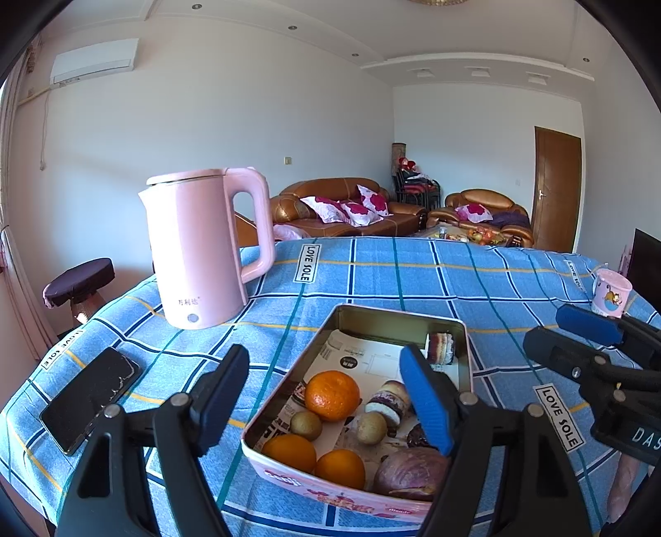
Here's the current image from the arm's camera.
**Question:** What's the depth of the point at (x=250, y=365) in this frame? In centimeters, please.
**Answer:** The depth is 25.6 centimeters.

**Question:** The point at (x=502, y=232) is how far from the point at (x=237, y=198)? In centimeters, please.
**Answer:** Approximately 308.6 centimeters.

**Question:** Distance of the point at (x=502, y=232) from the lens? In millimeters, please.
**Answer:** Depth: 2531 millimeters.

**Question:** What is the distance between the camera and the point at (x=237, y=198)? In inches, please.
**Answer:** Approximately 88.8 inches.

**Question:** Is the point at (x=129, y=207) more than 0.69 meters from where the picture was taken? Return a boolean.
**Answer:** true

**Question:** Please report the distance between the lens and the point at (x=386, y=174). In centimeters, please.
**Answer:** Close to 397.2 centimeters.

